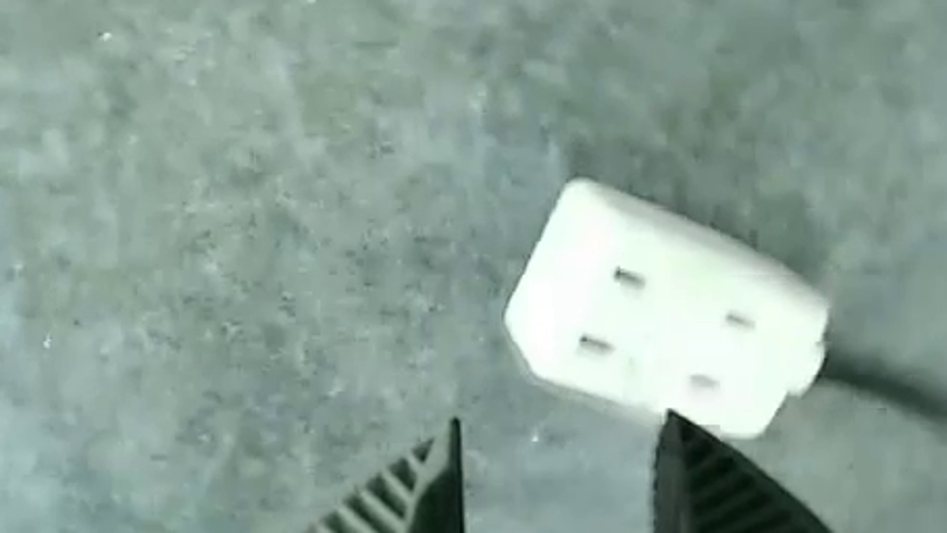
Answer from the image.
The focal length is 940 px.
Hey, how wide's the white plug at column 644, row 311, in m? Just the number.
0.036
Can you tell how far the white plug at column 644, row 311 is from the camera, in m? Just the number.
0.165
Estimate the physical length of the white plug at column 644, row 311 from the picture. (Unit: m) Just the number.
0.056
